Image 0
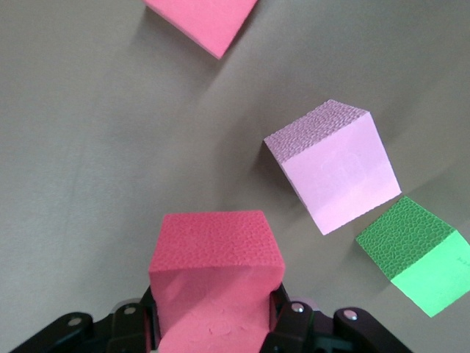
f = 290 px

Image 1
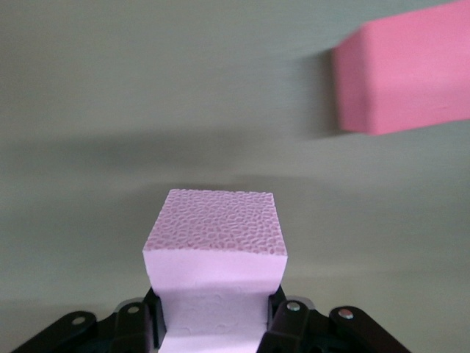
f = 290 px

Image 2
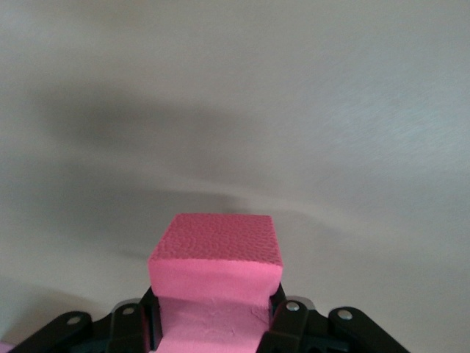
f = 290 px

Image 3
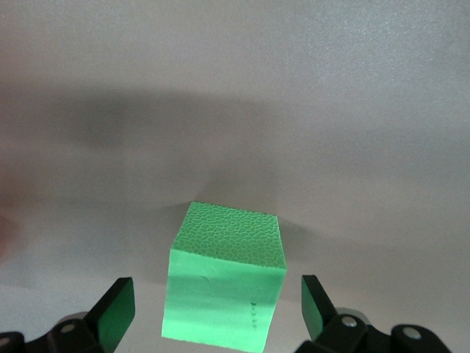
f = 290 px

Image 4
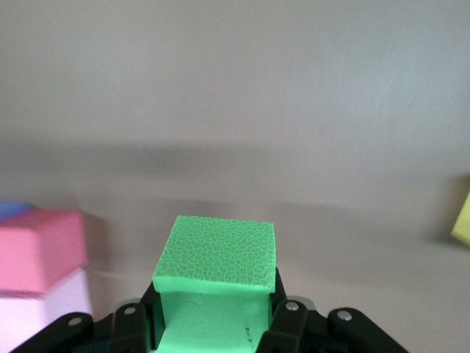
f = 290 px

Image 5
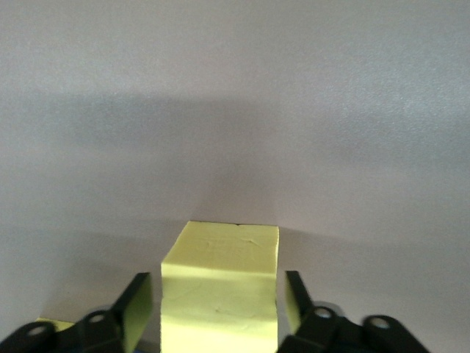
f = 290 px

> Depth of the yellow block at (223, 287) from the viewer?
Close to 13.6 cm.
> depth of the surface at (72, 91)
I'd estimate 18.7 cm.
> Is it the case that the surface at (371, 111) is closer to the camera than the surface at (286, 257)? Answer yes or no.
yes
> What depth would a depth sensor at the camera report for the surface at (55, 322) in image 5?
Approximately 23.1 cm.
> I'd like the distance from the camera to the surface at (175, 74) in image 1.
Estimated at 21.2 cm.
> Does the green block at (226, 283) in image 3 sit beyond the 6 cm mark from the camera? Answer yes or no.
yes
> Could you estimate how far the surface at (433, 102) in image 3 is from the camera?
Depth: 16.7 cm.
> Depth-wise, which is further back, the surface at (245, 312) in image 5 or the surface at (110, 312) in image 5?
That would be the surface at (245, 312) in image 5.
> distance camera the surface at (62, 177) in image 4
Around 29.4 cm.
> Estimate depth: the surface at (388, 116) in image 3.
Approximately 17.1 cm.
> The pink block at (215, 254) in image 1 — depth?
About 11.5 cm from the camera.
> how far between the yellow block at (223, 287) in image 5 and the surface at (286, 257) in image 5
It's about 7.3 cm.
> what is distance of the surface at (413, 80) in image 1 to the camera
15.1 cm from the camera.
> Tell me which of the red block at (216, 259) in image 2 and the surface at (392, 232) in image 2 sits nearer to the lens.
It looks like the red block at (216, 259) in image 2 is nearer.
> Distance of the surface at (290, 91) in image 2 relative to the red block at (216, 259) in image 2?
That's roughly 13.9 cm.
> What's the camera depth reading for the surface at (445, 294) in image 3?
Estimated at 21.3 cm.
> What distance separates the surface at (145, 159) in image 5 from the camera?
Close to 19.2 cm.
